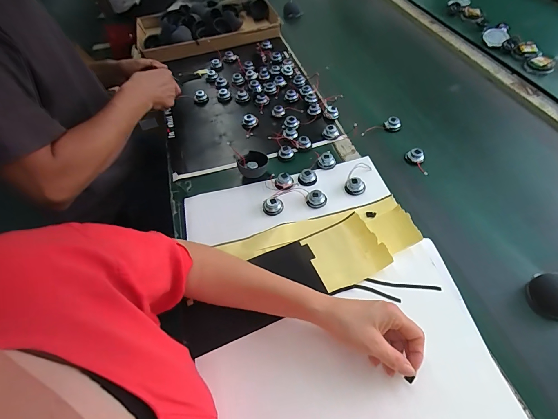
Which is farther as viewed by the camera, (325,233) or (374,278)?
(325,233)

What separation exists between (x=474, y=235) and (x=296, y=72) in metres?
0.589

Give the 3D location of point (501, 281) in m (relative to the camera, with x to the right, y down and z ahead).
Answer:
(0.346, 0.111, 0.492)

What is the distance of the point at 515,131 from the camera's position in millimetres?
661

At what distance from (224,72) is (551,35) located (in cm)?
96.5

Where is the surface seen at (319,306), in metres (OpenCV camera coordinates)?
(0.049, 0.118, 0.385)

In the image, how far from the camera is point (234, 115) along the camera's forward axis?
2.511 ft

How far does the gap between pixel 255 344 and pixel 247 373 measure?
36mm

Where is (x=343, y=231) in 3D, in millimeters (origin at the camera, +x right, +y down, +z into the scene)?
(107, 36, 525)

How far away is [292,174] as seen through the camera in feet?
2.061

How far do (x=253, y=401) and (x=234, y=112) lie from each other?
0.612 meters

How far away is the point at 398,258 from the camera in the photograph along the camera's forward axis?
486 mm

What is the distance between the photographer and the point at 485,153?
0.645 meters

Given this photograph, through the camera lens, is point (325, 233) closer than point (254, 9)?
Yes

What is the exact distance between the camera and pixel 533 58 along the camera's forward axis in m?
0.801

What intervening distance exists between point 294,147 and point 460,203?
0.335m

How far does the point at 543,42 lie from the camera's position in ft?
3.070

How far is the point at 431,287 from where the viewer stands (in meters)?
0.458

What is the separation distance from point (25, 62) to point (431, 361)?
77.5cm

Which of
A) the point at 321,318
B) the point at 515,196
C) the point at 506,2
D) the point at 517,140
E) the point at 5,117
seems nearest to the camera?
the point at 321,318

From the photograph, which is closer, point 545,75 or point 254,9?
point 545,75

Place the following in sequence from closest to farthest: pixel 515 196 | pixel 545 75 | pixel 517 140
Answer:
pixel 515 196, pixel 517 140, pixel 545 75

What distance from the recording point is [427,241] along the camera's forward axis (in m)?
0.497
